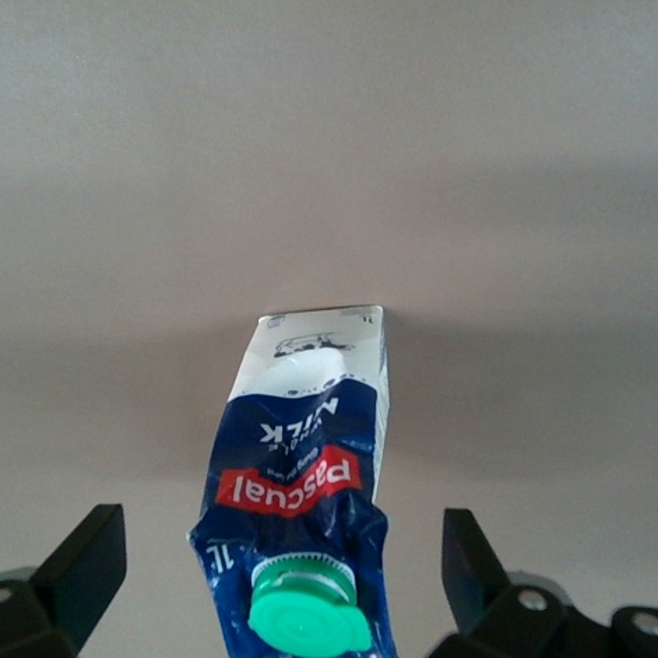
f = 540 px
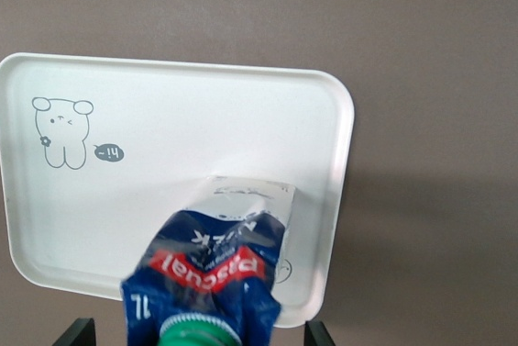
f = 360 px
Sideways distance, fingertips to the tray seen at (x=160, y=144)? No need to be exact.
About 4 centimetres left, I think.

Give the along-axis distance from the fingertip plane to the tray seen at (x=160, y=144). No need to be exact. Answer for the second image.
Around 16 centimetres forward.

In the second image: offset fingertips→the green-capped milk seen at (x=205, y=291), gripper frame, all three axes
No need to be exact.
0 centimetres right, 3 centimetres up and 3 centimetres back in the hand's frame.

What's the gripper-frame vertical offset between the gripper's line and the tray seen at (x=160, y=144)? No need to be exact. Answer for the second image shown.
That's 9 centimetres up, gripper frame.

